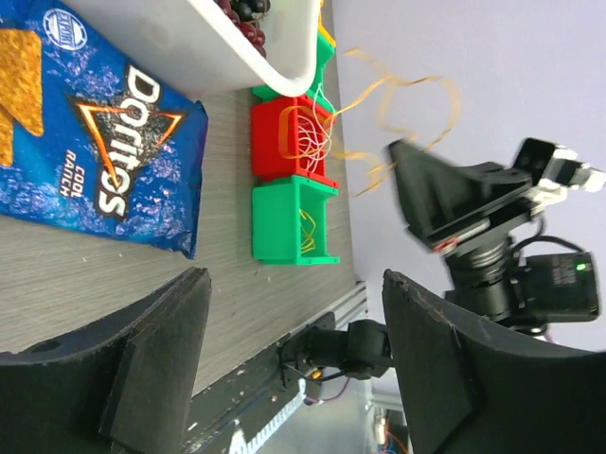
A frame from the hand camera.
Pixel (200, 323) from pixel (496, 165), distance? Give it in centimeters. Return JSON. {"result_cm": 30.7}
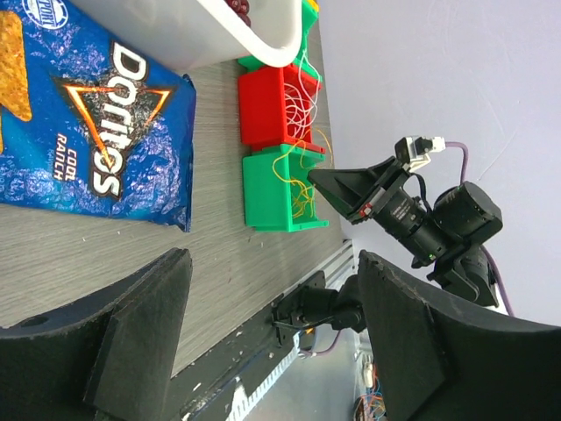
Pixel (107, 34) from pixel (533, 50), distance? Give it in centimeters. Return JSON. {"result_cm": 74.4}
